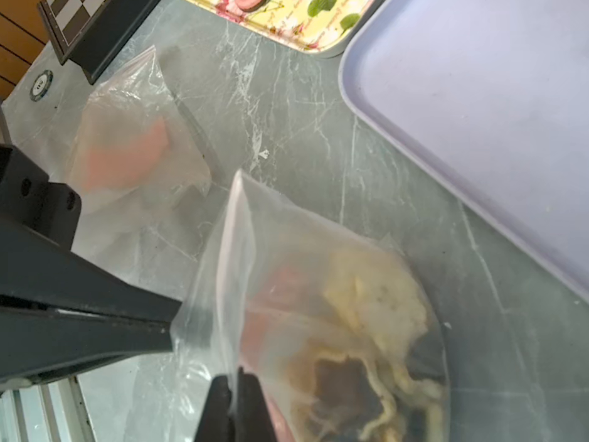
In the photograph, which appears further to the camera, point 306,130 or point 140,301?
point 306,130

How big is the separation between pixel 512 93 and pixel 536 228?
0.061 meters

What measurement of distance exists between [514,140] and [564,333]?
76mm

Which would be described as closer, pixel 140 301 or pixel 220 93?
pixel 140 301

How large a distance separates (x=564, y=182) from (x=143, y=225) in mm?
252

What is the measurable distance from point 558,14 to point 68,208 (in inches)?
9.57

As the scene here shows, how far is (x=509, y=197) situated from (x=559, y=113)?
0.136 ft

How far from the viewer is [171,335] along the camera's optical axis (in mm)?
126

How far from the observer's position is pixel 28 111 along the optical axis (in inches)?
17.82

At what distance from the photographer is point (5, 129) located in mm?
481

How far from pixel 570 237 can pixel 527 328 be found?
0.038 metres

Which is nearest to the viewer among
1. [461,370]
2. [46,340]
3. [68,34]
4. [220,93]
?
[46,340]

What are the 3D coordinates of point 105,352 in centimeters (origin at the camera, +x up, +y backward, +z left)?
(-3.4, -12.0, 5.5)

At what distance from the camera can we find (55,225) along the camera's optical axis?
165mm

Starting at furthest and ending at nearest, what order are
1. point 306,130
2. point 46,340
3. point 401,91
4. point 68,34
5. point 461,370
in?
point 68,34, point 306,130, point 401,91, point 461,370, point 46,340

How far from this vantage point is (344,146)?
0.246 m

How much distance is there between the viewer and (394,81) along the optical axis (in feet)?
0.785

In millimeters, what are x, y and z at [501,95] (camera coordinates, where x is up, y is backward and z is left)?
(58, -212, -97)

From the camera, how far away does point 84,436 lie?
0.918ft

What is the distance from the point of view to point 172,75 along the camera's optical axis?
1.122ft

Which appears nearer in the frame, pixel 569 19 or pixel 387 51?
pixel 569 19

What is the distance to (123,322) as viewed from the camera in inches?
4.86

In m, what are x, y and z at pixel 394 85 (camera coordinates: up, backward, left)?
(0.072, -0.239, -0.054)
